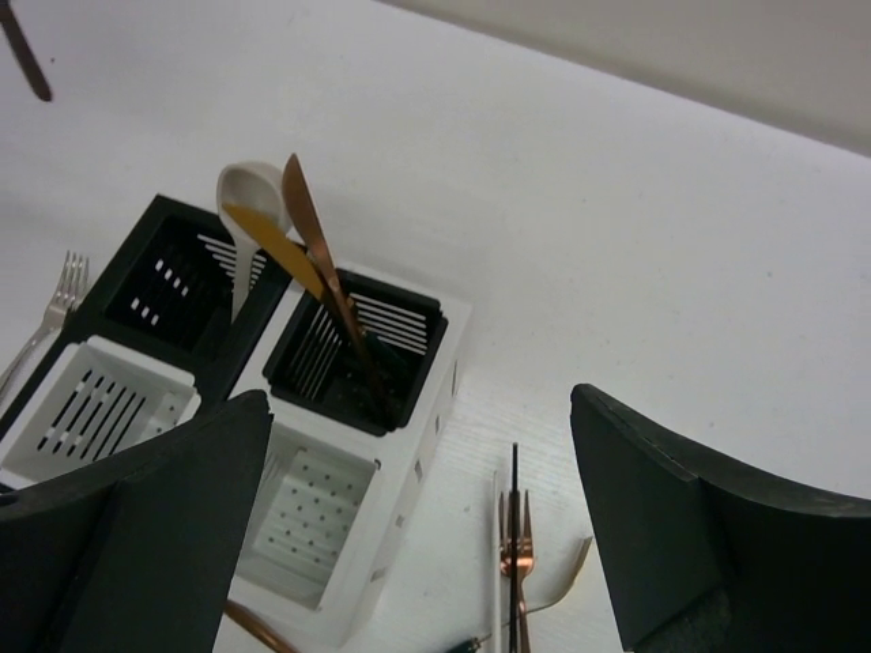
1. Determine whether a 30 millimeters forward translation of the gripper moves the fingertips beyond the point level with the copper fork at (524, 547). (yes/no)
no
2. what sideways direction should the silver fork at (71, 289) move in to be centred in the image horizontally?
right
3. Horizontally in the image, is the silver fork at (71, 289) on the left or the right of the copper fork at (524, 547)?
left
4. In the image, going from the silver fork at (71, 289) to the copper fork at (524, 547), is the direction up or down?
down
